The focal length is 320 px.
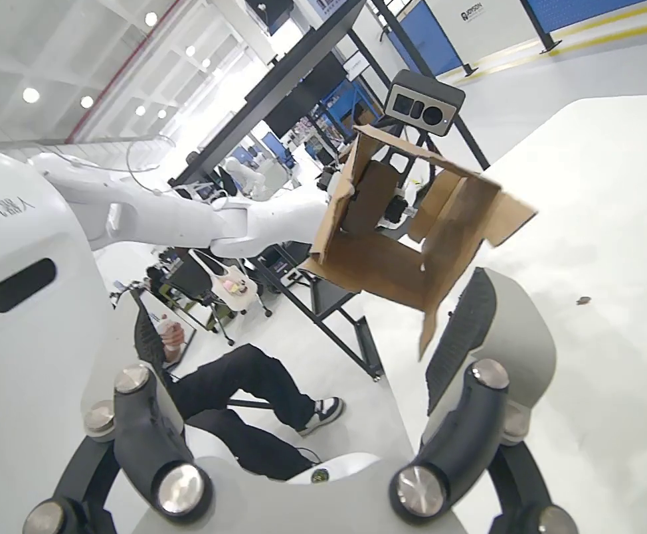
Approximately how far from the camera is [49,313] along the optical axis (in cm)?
26.8

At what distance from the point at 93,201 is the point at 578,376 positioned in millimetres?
609

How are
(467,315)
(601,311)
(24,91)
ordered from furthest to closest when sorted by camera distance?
(24,91) → (601,311) → (467,315)

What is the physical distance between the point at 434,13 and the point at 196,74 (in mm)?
3743

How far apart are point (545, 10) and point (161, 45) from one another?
4.81 metres

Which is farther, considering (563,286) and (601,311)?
(563,286)

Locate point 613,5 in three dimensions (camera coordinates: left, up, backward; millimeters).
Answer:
(-1471, 1317, -1447)

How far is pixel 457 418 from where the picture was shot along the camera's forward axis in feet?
0.23

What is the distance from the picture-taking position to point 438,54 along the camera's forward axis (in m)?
2.90

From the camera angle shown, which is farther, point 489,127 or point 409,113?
point 489,127

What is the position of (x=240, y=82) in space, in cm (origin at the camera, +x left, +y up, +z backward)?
(130.1, 284.0, -487.2)

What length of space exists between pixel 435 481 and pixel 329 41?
1.13 meters

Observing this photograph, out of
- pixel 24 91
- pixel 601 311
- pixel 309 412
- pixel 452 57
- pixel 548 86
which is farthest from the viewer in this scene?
pixel 24 91

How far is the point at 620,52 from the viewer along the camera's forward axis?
1.40 metres

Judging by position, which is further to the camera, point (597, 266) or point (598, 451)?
point (597, 266)

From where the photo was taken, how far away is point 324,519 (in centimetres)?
5.6

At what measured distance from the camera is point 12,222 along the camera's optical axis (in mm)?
242

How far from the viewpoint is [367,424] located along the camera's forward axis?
108.9cm

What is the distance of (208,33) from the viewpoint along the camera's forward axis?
4632 millimetres

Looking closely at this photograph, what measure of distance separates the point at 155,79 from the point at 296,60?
16.776ft

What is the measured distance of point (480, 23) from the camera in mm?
2305

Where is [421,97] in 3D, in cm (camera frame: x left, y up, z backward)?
(-9.0, 15.3, -28.7)

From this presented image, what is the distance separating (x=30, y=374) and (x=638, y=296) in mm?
541
